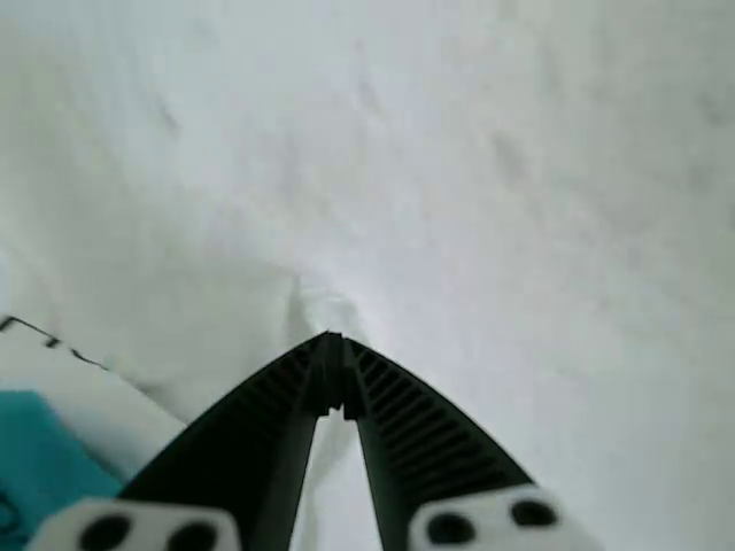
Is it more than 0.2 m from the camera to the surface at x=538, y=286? no
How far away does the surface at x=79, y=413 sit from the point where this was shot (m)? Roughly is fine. 0.15 m
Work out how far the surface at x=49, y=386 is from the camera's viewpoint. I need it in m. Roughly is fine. 0.14 m
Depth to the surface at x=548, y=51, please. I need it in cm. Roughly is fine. 14 cm
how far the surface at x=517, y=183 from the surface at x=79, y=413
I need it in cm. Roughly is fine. 14 cm
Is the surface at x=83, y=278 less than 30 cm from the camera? yes
